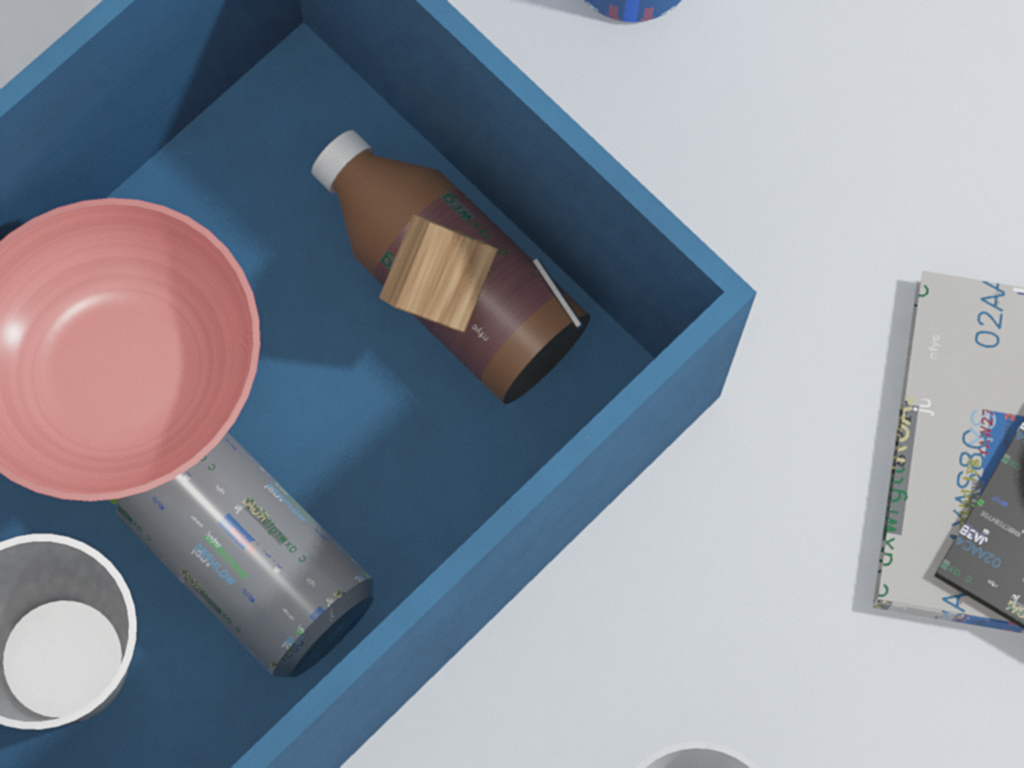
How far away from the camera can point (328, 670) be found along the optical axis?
4.074 ft

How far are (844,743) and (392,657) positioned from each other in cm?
25.7

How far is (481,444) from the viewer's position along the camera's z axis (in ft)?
4.178

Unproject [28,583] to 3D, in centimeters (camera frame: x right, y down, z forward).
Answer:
(-22.8, 9.4, 121.7)

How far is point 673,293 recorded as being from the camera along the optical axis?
1.182 meters

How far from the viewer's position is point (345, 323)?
1.289 m

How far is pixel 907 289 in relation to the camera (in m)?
1.302

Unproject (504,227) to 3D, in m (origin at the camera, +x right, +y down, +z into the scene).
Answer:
(-0.004, -0.079, 1.305)

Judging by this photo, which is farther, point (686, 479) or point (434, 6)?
point (686, 479)

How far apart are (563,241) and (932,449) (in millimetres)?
207

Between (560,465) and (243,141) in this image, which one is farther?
(243,141)

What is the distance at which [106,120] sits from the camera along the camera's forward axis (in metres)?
1.232

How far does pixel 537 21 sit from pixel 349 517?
0.280 metres

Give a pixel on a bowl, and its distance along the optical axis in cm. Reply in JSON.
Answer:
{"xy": [118, 348], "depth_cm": 121.7}

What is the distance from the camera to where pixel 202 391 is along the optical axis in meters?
1.205

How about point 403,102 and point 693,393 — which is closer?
point 693,393

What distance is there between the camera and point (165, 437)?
3.935 ft

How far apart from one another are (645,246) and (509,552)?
15.1 centimetres

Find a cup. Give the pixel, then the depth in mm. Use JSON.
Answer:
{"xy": [60, 631], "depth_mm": 1241}
